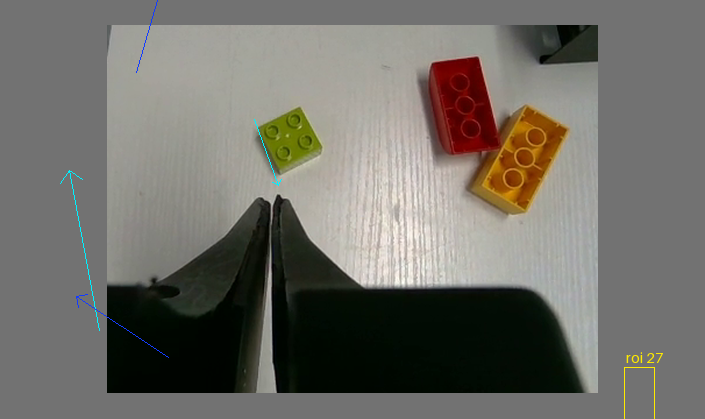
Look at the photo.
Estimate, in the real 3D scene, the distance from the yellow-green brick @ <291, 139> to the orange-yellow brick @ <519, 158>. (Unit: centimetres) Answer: 14.9
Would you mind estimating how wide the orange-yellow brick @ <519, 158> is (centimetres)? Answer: 3.2
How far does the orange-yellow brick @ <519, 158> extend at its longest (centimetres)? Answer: 6.9
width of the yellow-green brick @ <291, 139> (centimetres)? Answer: 3.2
